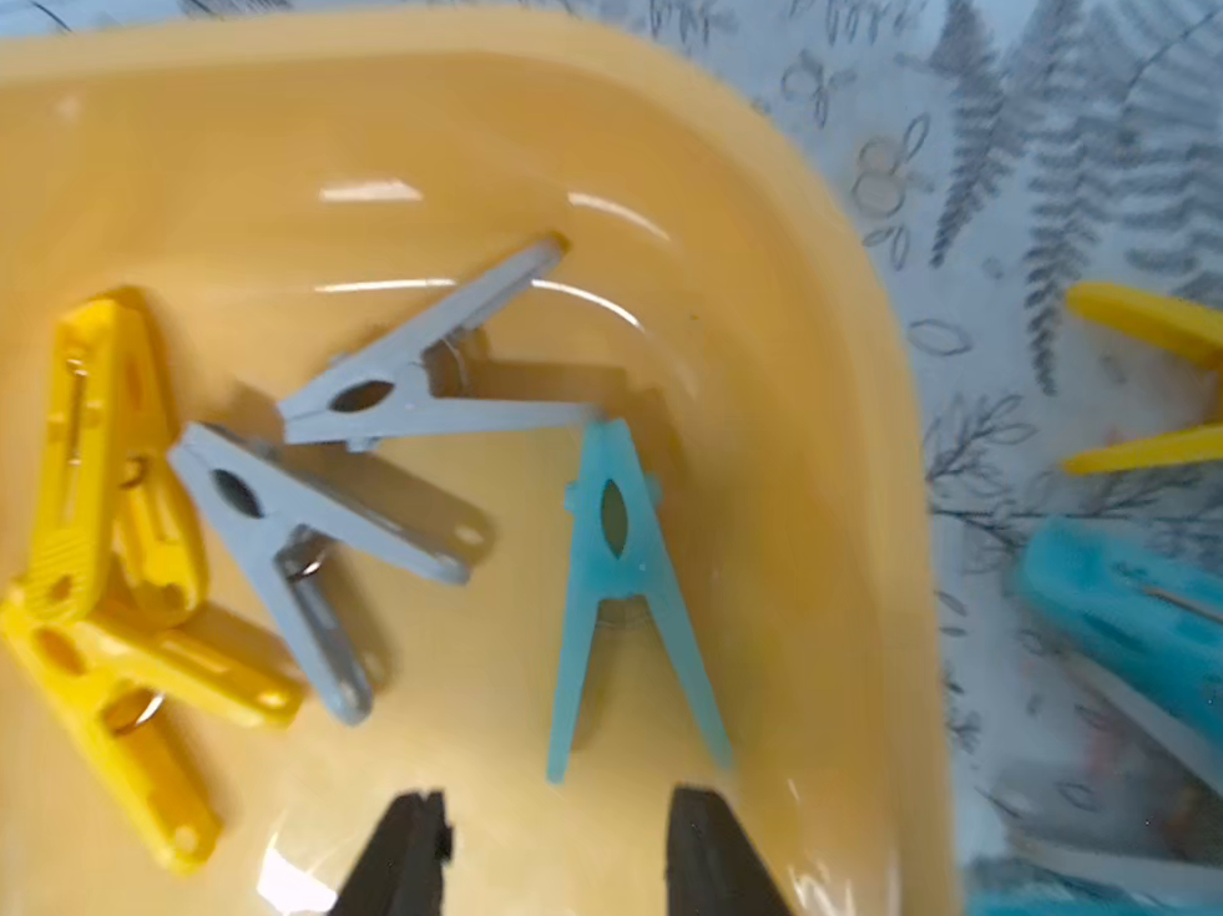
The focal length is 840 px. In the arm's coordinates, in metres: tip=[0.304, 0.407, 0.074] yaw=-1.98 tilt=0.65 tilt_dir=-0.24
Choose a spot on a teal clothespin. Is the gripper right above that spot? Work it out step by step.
Teal clothespin: at (620, 570)
Where the gripper would land: (595, 729)
Error right in the picture ~ 0.005 m
Error up in the picture ~ 0.025 m
Picture right, in the arm's axes = (cos(yaw), sin(yaw)) = (cos(-1.98), sin(-1.98)) = (-0.398, -0.917)
Picture up, in the arm's axes = (-sin(yaw), cos(yaw)) = (0.917, -0.398)
Move = error right * picture right + error up * picture up = 0.005 * (-0.398, -0.917) + 0.025 * (0.917, -0.398) = (0.021, -0.015) m
Target = tip + move = (0.304, 0.407) + (0.021, -0.015) = (0.325, 0.392) m
Length of the move = sqrt(0.021**2 + (-0.015)**2) = 0.026 m
Lined up (within 0.02 m)? 0.026 >= 0.02, so no
